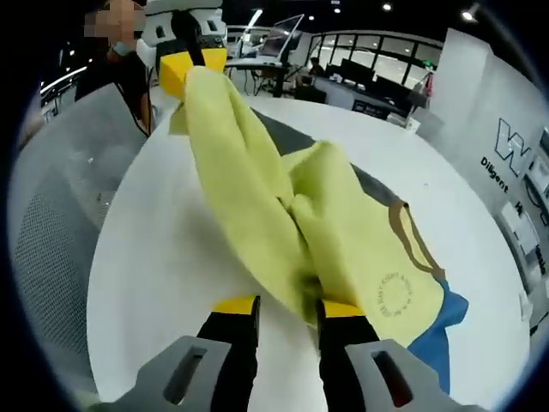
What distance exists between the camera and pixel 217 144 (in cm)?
8.4

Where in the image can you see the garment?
(343,232)

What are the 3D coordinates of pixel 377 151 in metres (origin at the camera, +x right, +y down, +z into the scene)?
(0.228, -0.154, 0.384)

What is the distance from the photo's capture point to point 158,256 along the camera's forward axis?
0.447 feet

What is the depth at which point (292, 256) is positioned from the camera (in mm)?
118

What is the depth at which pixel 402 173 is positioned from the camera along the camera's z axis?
0.337 meters

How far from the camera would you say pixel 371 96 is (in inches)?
69.26

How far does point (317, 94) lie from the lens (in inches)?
87.84

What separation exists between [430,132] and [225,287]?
2.575 m

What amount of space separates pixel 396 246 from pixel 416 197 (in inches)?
6.73

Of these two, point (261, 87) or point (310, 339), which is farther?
point (261, 87)

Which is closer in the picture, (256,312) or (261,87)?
(256,312)

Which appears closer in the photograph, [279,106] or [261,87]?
[279,106]

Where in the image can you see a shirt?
(439, 330)

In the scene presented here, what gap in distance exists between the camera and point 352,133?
0.430 meters

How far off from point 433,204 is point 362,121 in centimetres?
42.3

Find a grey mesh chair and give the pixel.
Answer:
[69,196]

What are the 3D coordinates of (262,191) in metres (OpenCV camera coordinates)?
(-0.012, -0.013, 0.103)

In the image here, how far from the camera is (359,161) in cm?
31.8

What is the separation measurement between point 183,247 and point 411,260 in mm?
252
